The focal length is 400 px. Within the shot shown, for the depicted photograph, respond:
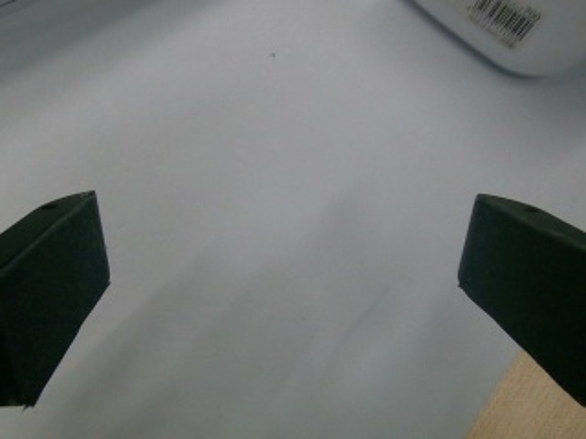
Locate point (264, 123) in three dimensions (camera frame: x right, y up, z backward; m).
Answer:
(-0.012, 0.040, -0.164)

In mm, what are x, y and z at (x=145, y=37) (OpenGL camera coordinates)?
(-67, 83, -175)

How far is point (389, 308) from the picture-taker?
5.43 inches

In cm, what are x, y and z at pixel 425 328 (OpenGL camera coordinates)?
(4.4, -3.6, -13.7)

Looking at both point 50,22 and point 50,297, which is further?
point 50,22

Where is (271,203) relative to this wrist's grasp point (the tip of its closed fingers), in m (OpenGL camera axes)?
(-0.008, 0.008, -0.036)

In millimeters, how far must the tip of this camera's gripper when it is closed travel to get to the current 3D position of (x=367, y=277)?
43

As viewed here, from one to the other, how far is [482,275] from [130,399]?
3.94 inches

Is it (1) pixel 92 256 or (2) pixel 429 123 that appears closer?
(1) pixel 92 256

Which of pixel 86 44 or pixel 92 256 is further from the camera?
pixel 86 44

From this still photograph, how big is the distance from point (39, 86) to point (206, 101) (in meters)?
0.069

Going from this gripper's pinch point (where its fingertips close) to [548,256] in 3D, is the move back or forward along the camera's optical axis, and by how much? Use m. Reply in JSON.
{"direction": "back", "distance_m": 0.034}

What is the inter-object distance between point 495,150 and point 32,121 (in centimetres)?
19.1

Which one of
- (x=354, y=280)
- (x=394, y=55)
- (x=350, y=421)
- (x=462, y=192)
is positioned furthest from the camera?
(x=394, y=55)

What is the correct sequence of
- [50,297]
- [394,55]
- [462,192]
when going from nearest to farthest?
[50,297], [462,192], [394,55]

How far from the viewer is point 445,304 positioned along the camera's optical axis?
14.2 centimetres

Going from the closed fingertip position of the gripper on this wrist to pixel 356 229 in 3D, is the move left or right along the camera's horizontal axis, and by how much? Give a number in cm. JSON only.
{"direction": "right", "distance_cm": 2.3}

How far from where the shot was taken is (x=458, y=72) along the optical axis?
7.73 inches

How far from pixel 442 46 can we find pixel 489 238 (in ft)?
0.479

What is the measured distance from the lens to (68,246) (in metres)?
0.076

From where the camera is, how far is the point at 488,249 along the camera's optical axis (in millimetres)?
93

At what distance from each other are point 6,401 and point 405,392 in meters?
0.108

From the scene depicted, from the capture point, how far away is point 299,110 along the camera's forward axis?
0.557 ft

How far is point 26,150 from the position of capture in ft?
0.461

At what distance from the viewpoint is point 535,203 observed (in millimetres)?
168

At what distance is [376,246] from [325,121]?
0.190 ft

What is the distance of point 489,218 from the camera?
9.2cm
